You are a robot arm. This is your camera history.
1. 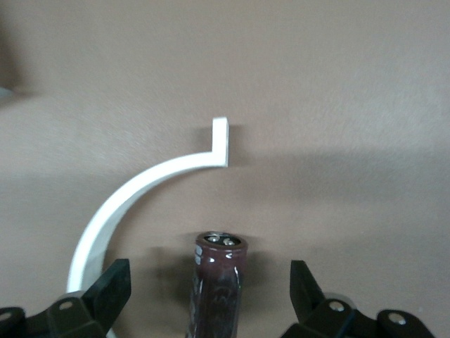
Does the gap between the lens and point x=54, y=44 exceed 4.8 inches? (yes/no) yes
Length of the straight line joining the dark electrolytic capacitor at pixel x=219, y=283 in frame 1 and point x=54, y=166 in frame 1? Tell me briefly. It comes to 4.9 inches.
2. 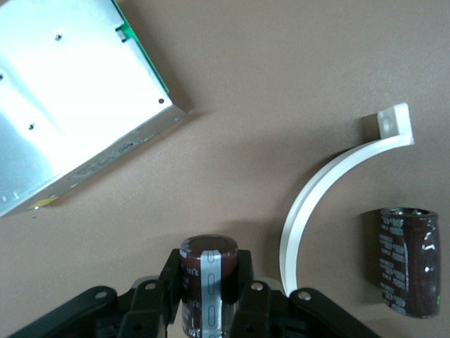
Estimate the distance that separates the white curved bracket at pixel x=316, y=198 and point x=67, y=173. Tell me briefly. 5.8 inches or so.
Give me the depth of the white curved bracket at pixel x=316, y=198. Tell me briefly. Roughly 6.4 inches.
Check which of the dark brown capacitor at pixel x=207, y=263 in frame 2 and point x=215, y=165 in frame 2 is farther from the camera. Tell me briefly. I think point x=215, y=165 in frame 2.
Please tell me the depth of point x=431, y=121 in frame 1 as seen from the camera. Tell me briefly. That's 6.5 inches.
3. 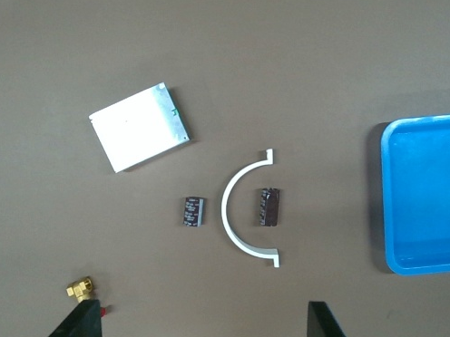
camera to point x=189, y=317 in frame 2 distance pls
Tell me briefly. I'd say 5.2 inches.
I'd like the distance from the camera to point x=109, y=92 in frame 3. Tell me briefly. Close to 23.3 inches.
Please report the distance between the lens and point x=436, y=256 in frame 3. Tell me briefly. Around 23.6 inches.
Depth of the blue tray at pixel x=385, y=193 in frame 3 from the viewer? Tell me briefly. The blue tray at pixel x=385, y=193 in frame 3 sits about 22.5 inches away.
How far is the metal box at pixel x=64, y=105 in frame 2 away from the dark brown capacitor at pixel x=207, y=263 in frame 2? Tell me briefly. It comes to 4.7 inches.
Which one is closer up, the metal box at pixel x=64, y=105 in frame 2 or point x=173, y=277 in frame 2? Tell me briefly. The nearer one is point x=173, y=277 in frame 2.
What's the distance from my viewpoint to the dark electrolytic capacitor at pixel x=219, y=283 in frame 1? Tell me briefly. I'd say 5.6 inches.
